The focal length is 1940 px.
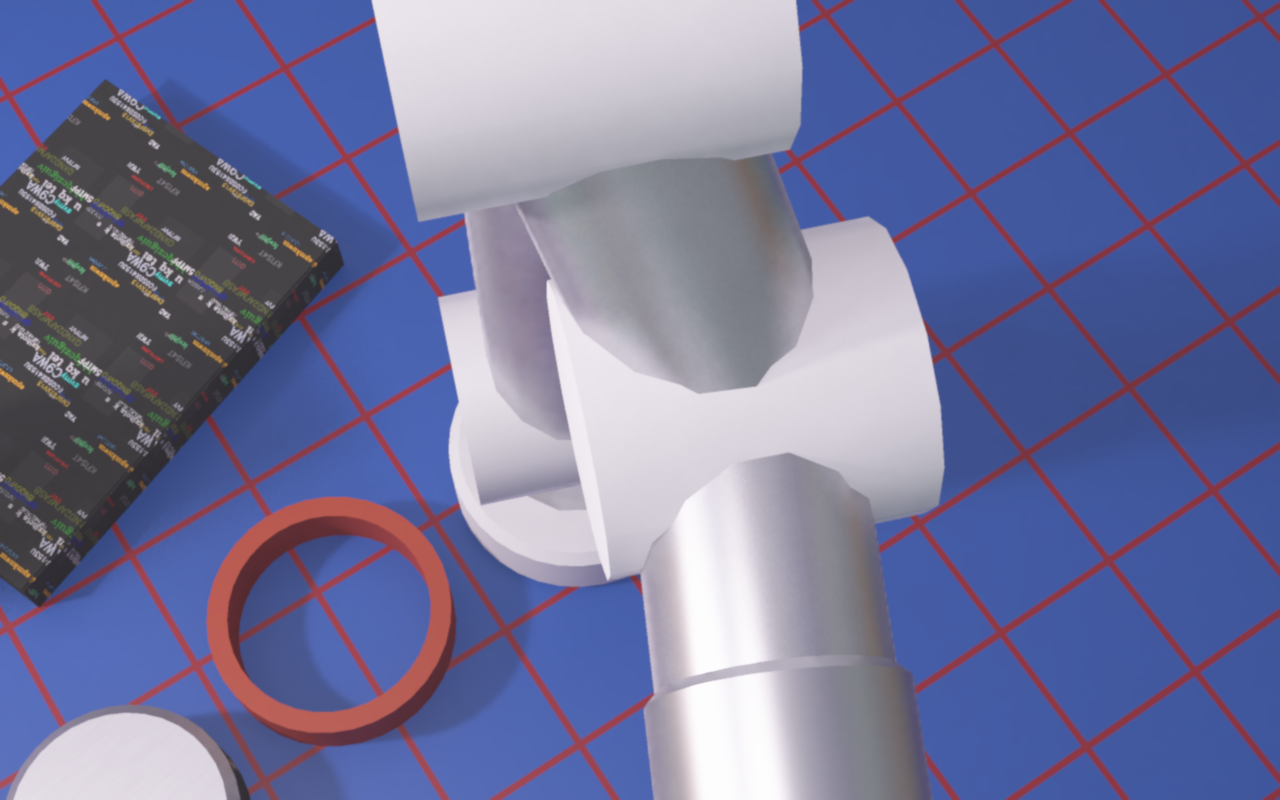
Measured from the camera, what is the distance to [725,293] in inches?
16.63

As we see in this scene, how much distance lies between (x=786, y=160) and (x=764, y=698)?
440 millimetres

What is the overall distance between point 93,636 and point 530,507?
177 mm

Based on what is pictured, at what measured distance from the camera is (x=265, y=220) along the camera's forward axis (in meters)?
0.788

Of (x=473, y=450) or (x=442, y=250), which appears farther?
(x=442, y=250)

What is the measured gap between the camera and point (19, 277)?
0.778m

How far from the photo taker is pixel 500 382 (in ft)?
2.055

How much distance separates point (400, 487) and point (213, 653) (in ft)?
0.328

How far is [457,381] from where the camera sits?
64.3 cm

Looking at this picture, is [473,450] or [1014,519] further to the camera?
[1014,519]

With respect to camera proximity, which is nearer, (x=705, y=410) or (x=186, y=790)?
(x=705, y=410)

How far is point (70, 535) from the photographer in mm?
738

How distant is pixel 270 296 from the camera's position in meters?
0.775

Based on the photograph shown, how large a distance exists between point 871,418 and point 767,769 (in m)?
0.083

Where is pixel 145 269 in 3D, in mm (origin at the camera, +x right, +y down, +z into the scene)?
(-199, -52, 780)

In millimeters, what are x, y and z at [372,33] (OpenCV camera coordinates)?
(-117, -160, 848)

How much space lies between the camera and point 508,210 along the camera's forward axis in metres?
0.453
